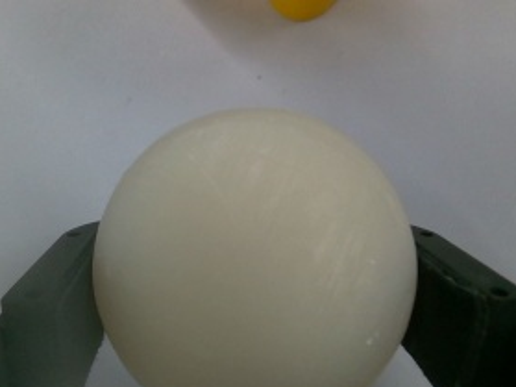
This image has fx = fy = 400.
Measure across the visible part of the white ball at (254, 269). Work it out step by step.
True size ≈ 5.7 cm
Edges: (95, 269), (415, 269)
Size in pixels = 415 - 95 = 320 px
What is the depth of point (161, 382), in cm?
6.9
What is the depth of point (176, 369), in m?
0.07
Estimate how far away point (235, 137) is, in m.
0.07
